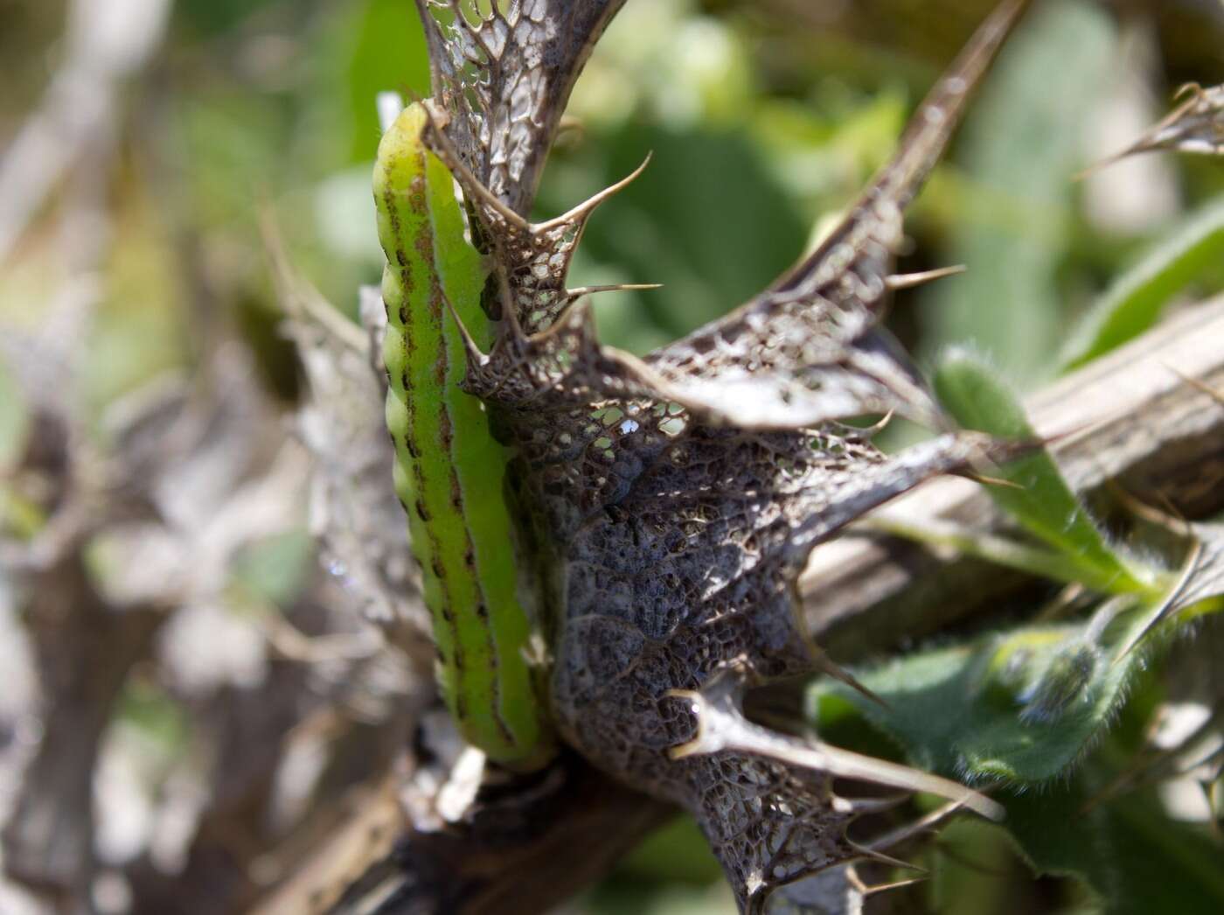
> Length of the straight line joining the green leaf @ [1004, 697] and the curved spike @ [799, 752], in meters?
0.019 meters
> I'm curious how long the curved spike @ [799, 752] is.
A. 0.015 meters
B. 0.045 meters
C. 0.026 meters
A
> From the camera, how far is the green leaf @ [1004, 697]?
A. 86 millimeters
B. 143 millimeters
A
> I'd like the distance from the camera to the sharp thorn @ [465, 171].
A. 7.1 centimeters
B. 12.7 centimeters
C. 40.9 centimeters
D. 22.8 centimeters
A
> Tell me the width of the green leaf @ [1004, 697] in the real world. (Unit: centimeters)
0.7 centimeters
